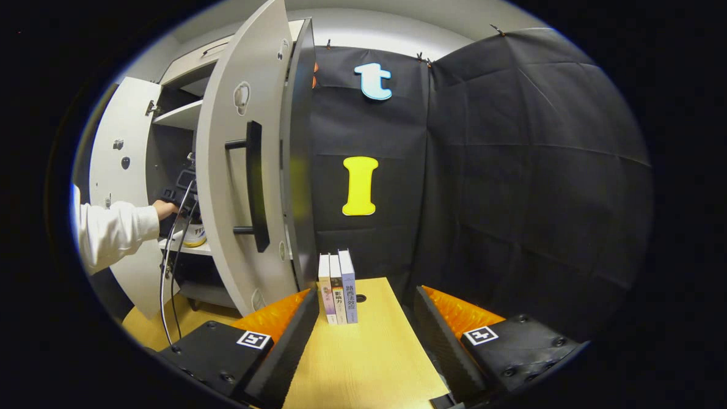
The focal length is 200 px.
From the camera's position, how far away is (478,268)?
0.740 metres

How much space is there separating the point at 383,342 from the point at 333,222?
711mm

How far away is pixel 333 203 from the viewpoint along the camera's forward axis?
1005mm

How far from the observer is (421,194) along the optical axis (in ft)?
3.722

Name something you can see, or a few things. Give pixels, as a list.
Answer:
- yellow bench [368, 357]

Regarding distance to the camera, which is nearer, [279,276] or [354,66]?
[279,276]

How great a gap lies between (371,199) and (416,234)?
40.5cm

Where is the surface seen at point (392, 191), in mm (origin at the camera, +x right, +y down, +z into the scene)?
(162, -81, 1080)

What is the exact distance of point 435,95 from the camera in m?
0.963

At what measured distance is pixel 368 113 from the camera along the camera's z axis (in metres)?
0.937

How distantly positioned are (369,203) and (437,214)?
1.266ft

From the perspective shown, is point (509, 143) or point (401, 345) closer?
point (401, 345)

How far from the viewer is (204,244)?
1.401ft

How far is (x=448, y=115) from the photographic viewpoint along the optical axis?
887 millimetres

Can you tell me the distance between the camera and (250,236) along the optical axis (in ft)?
0.726

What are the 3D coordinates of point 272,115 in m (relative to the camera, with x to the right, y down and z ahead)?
(-0.168, -0.185, 0.299)

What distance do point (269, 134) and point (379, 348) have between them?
703 millimetres

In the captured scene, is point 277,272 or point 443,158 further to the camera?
point 443,158
